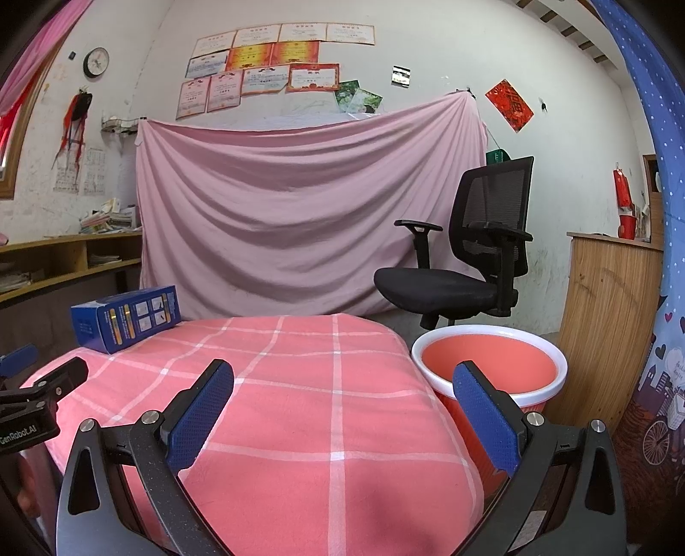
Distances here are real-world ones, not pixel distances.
Straight-line distance, the spot at <401, 107> to the spot at <333, 261>: 92.2 cm.
Relative to the camera, the spot at <251, 235> sits at a depth of 116.1 cm.
Between the spot at <480, 216> and the spot at <435, 227>, the one that lies farther from the camera is the spot at <435, 227>.
In this photo, of the spot at <401, 107> and the spot at <537, 248>, the more distant one is the spot at <537, 248>.
Going straight from the spot at <480, 216> to the spot at <275, 238> covers 90.8 cm.
